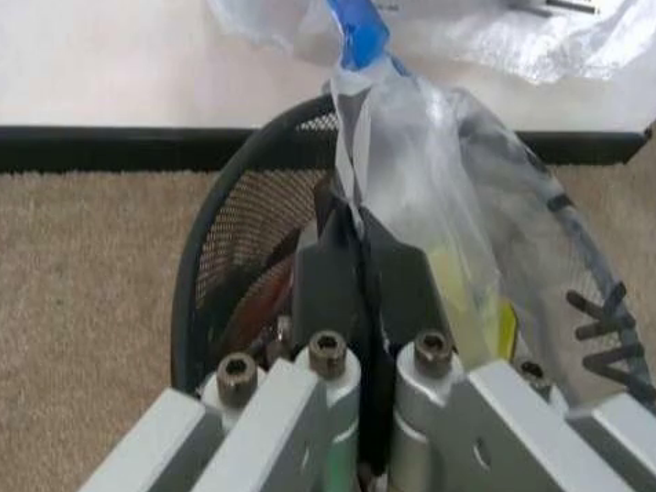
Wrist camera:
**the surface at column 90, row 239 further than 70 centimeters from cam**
No

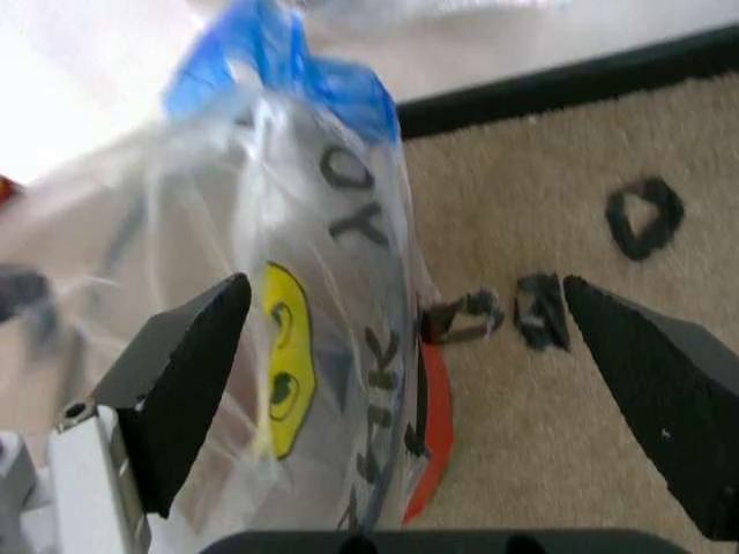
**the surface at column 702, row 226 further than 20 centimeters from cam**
Yes

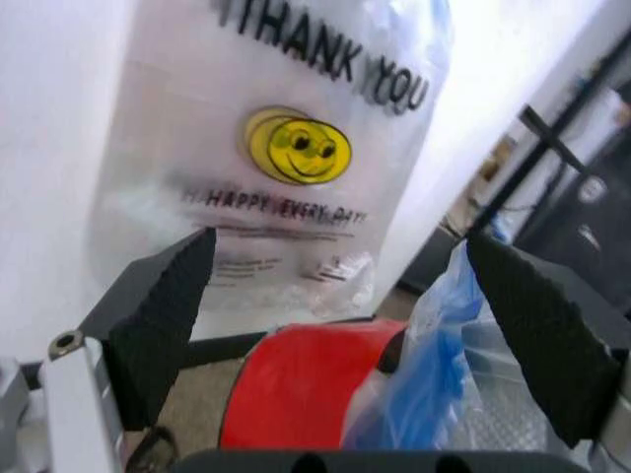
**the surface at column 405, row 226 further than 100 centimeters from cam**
No

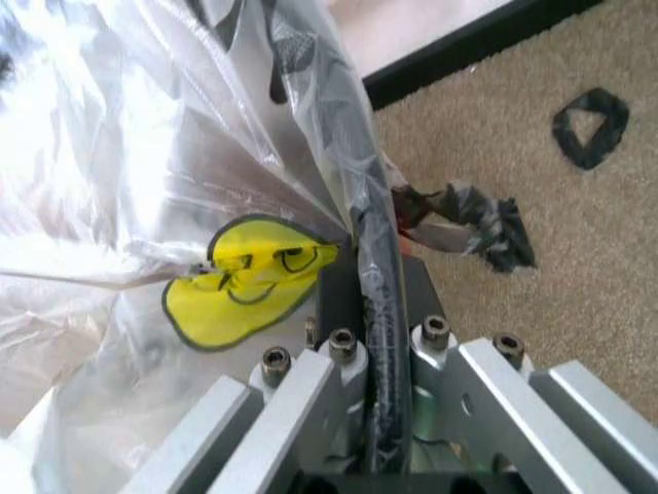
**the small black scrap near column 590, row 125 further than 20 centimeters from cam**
Yes

